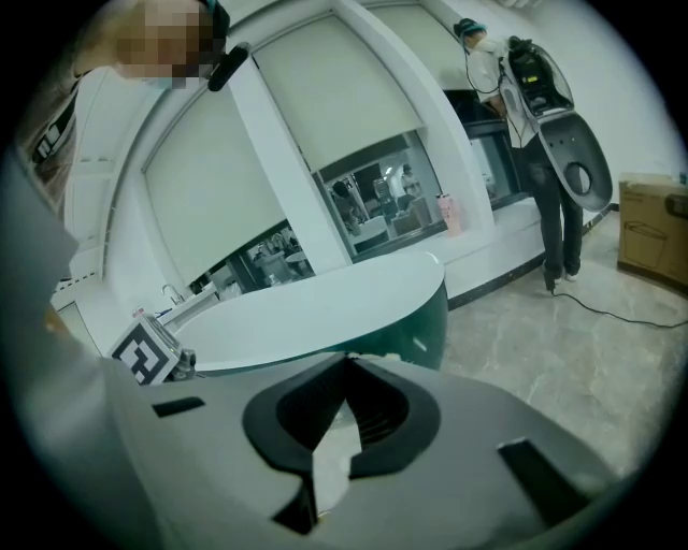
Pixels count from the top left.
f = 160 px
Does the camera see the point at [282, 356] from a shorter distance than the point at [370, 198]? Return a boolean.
true
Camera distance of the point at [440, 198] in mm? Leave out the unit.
801
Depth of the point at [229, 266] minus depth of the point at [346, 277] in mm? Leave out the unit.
381
